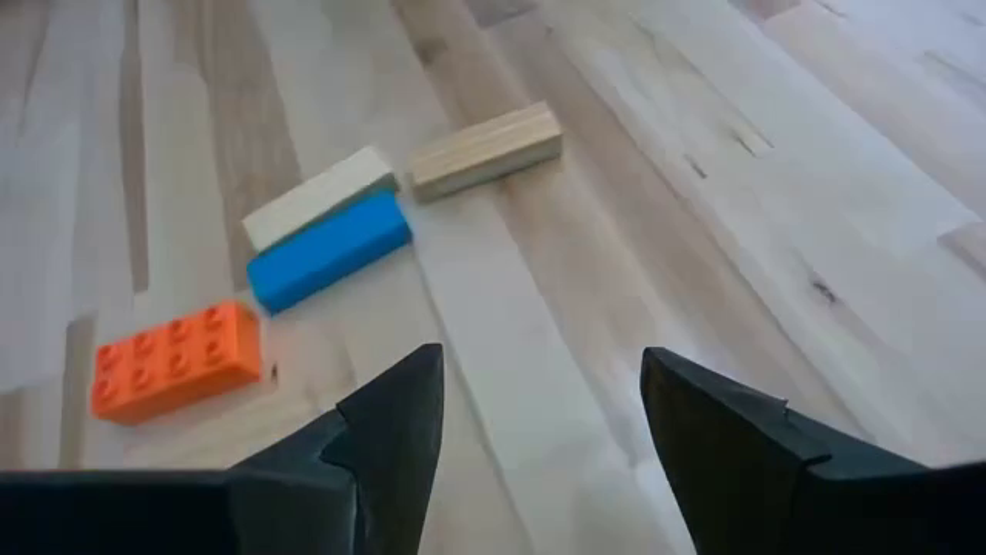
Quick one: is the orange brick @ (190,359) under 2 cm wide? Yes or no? No.
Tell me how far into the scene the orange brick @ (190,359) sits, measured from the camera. Approximately 205 mm.
